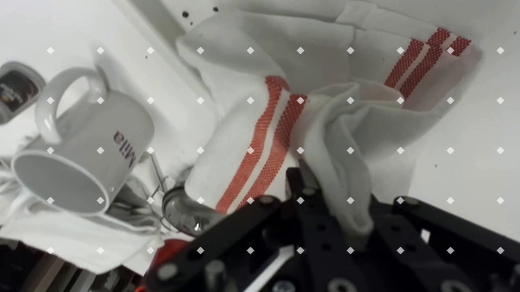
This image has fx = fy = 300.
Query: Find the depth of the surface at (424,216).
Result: Somewhere near 11.4 cm.
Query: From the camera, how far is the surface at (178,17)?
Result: That's 24.7 cm.
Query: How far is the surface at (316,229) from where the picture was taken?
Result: The surface at (316,229) sits about 9.7 cm away.
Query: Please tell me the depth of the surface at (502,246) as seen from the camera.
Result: Its depth is about 9.9 cm.
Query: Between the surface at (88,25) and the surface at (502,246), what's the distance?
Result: I get 30.9 cm.
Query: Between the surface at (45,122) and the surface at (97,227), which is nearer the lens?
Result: the surface at (45,122)
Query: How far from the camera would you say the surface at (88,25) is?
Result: 25.7 cm or so.
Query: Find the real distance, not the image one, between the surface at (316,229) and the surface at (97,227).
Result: They're about 35.9 cm apart.
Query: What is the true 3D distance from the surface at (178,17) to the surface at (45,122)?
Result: Roughly 13.4 cm in a straight line.
